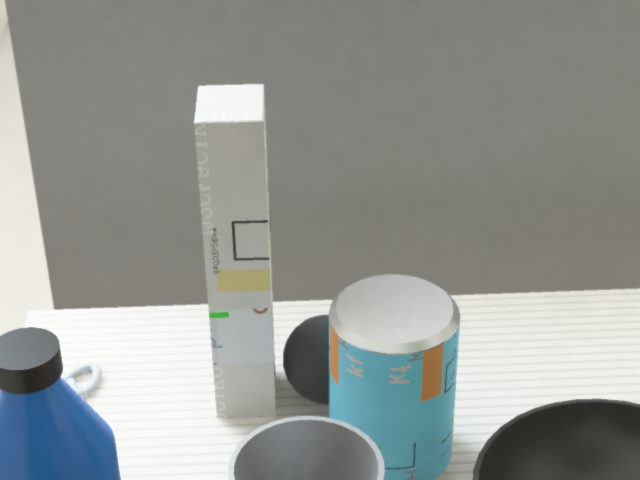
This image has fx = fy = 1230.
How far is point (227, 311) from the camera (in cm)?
73.4
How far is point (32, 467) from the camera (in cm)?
52.8
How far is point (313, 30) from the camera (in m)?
0.912
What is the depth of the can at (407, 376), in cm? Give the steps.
Actual span ≈ 7.2 cm
Edge pixels: (329, 376), (456, 376)
Span in pixels = 456 - 329 = 127 px
Distance from the camera = focal length · actual span / span in pixels = 1230 · 7.2 / 127 = 69.7 cm
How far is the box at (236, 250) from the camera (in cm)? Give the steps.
Actual span ≈ 3.8 cm
Edge pixels: (204, 252), (270, 249)
Span in pixels = √((270 - 204)² + (252 - 249)²) = 66 px
Distance from the camera = focal length · actual span / span in pixels = 1230 · 3.8 / 66 = 70.8 cm
